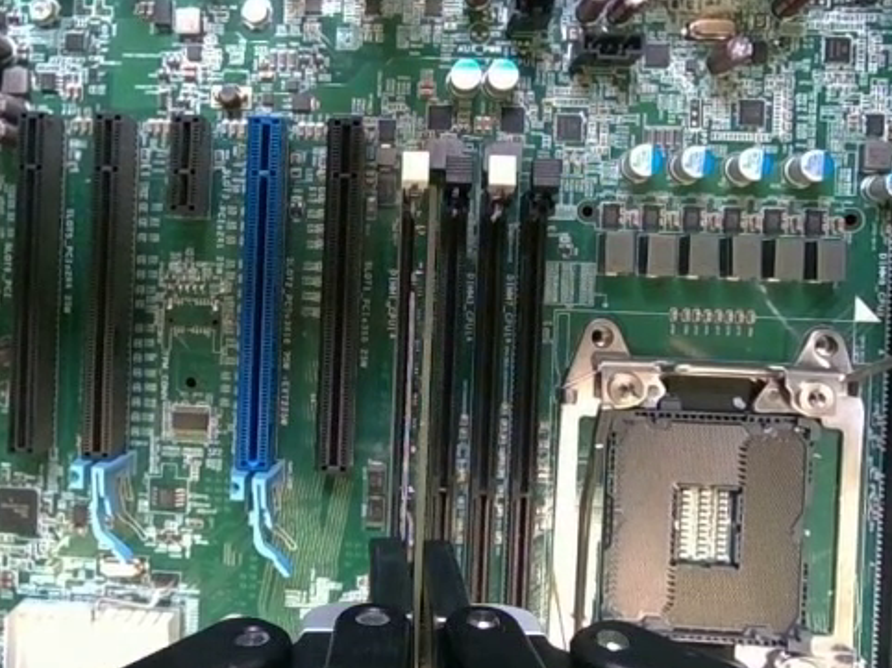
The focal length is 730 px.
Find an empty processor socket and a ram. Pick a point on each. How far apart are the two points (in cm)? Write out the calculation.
Empty processor socket: pixel (707, 519), depth ~ 18.6 cm
Ram: pixel (411, 389), depth ~ 19.1 cm
Difference in the image plane ~ 8.3 cm
Depth difference = 19.1 - 18.6 = 0.5 cm
Straight-line distance = sqrt(difference in the image plane**2 + depth difference**2) = sqrt(8.3**2 + 0.5**2) = 8.3 cm
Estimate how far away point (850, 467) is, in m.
0.18
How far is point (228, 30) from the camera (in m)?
0.20
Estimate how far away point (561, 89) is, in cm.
19.0
